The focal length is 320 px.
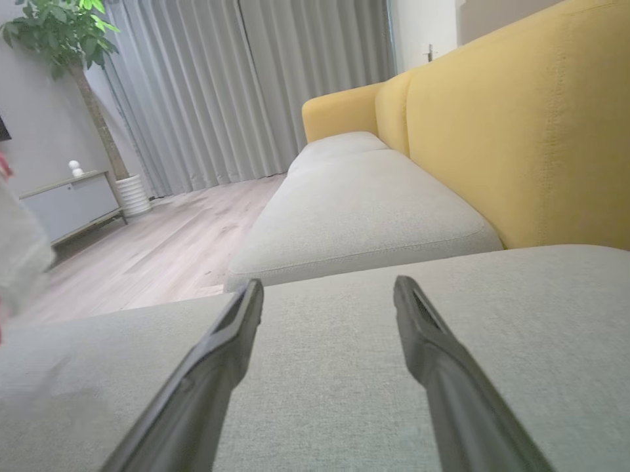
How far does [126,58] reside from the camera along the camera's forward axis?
345.8 centimetres

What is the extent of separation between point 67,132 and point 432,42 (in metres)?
2.98

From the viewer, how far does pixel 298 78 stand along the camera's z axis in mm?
3448

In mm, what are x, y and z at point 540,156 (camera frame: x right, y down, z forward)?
(354, -126, 504)

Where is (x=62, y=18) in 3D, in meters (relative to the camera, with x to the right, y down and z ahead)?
(-1.934, -1.670, 2.547)

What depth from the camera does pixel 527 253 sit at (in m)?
0.42

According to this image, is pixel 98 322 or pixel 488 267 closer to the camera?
pixel 488 267

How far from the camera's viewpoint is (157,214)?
3058 millimetres

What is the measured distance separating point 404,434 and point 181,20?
13.382 ft

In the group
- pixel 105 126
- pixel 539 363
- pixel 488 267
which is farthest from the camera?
pixel 105 126

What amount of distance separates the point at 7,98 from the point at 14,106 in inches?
2.54

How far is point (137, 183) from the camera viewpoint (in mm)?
3213

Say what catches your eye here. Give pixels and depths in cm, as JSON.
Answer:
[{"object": "low cabinet", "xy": [67, 202], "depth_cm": 236.0}, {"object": "potted plant", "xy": [81, 52], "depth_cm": 278.1}]

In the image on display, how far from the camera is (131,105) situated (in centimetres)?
361.5

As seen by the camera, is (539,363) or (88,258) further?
(88,258)

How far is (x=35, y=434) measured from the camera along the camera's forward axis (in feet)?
0.89

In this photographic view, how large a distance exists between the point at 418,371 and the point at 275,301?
1.125 feet

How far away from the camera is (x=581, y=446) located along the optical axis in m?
0.17
